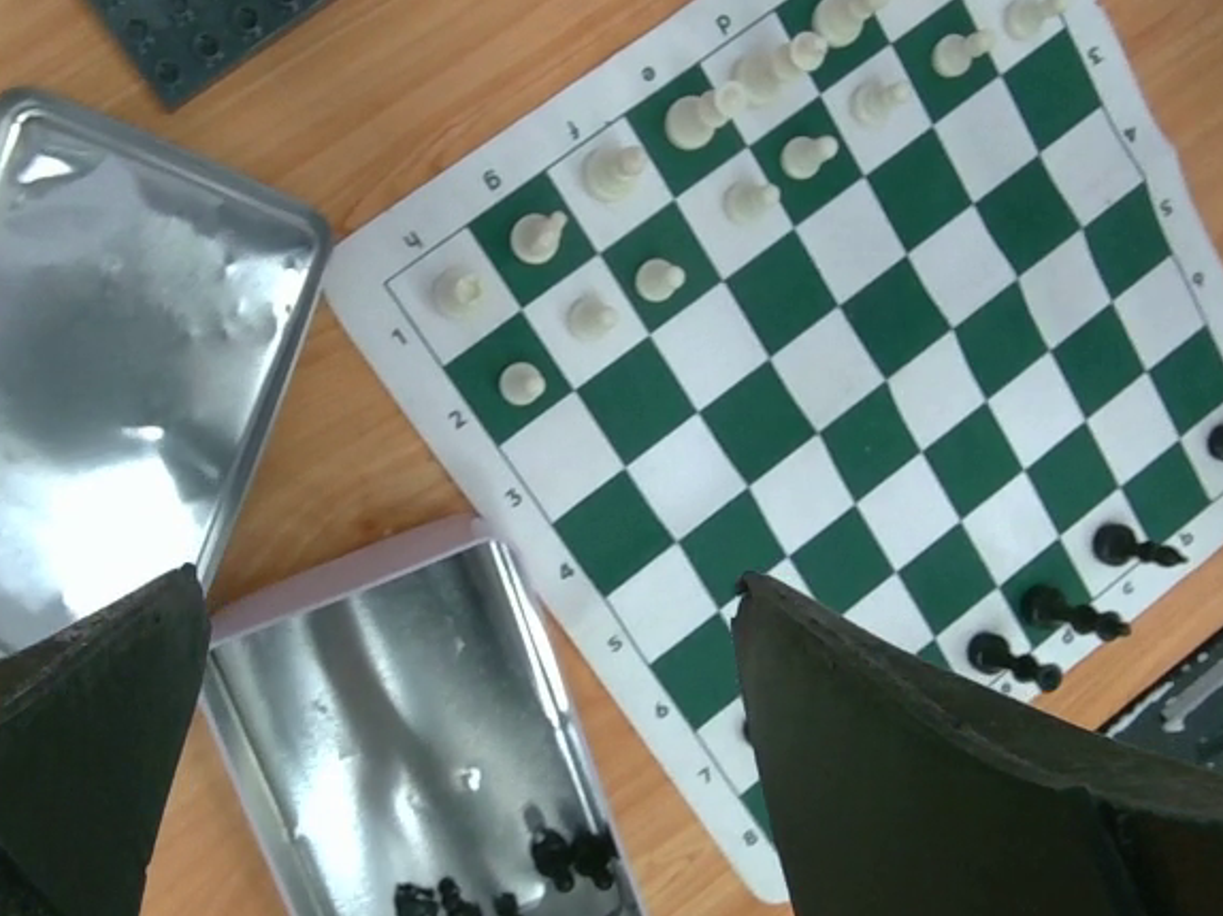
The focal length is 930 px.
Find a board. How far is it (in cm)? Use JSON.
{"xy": [936, 371], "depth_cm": 38.6}
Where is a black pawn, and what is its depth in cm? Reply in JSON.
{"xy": [991, 659], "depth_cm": 40.0}
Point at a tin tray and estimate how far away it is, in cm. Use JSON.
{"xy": [101, 339], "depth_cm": 32.0}
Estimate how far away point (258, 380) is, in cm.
33.2
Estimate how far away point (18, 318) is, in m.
0.314
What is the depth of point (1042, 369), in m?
0.397
